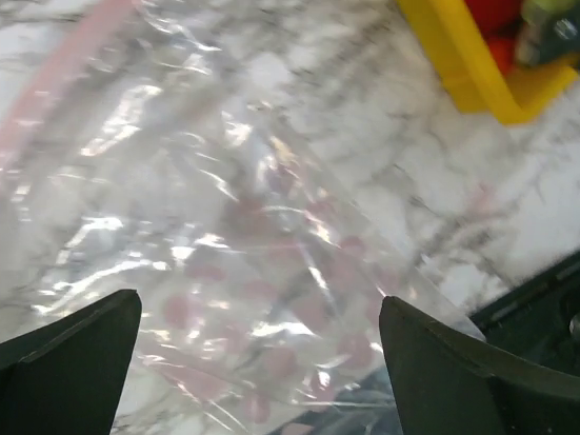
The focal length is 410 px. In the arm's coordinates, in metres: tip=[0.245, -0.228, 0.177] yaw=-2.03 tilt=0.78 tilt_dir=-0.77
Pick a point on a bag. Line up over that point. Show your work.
Bag: at (228, 261)
Spot straight below the gripper: (201, 251)
Offset right in the image ≈ 0.020 m
Offset up in the image ≈ -0.009 m
Image right, in the arm's axes = (cos(yaw), sin(yaw)) = (cos(-2.03), sin(-2.03)) = (-0.443, -0.896)
Image up, in the arm's axes = (-sin(yaw), cos(yaw)) = (0.896, -0.443)
Move = offset right × image right + offset up × image up = 0.020 × (-0.443, -0.896) + (-0.009) × (0.896, -0.443) = (-0.017, -0.014) m
Target = tip + move = (0.245, -0.228) + (-0.017, -0.014) = (0.228, -0.242) m
Distance to move = √((-0.017)² + (-0.014)²) = 0.022 m
Lined up before the move (within 0.02 m)? 0.022 ≥ 0.02, so no
